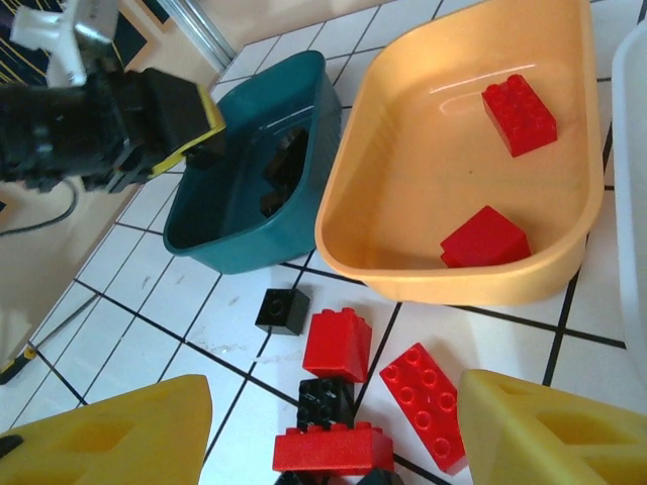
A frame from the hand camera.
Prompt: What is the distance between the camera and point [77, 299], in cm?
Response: Roughly 54.0 centimeters.

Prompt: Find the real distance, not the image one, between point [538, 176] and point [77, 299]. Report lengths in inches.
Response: Roughly 22.2 inches.

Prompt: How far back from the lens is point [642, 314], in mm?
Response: Roughly 150 millimeters.

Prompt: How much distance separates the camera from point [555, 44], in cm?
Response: Roughly 30.0 centimeters.

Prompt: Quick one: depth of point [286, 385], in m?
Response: Roughly 0.294 meters.

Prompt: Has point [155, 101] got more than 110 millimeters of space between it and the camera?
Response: Yes.

